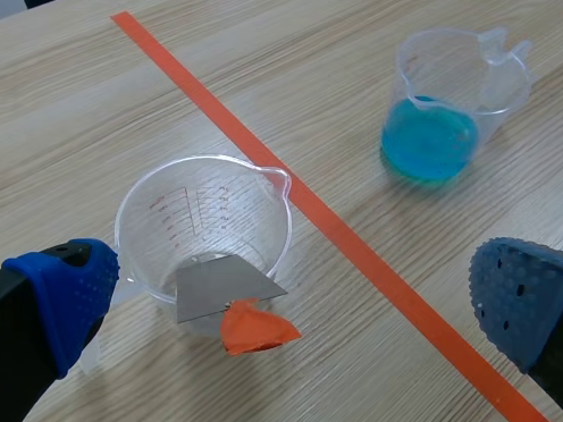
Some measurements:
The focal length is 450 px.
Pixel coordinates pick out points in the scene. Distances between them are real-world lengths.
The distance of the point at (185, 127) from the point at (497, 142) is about 27.8 cm.
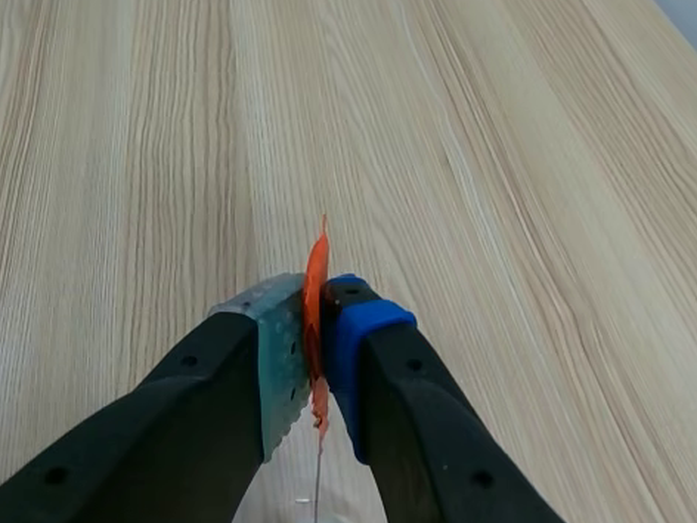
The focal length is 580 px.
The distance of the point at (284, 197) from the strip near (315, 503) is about 19.8 cm.
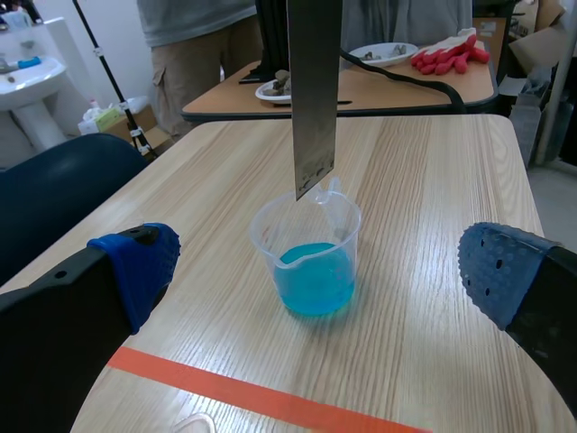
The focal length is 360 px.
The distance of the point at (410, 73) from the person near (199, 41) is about 64.3 cm.
